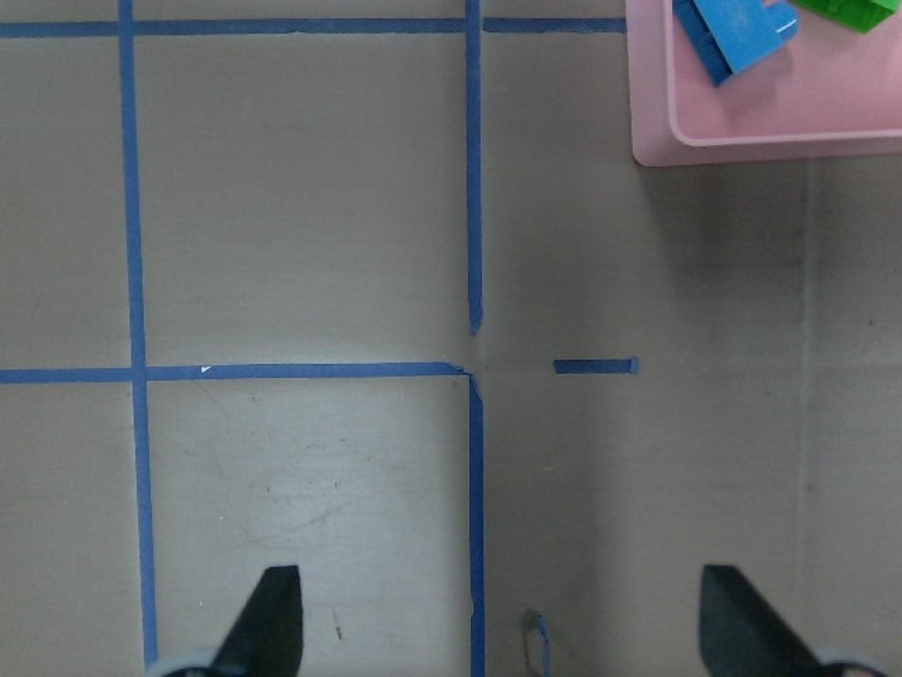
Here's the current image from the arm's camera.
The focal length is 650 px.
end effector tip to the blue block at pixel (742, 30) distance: 40.9 cm
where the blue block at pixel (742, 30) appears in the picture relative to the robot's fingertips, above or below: above
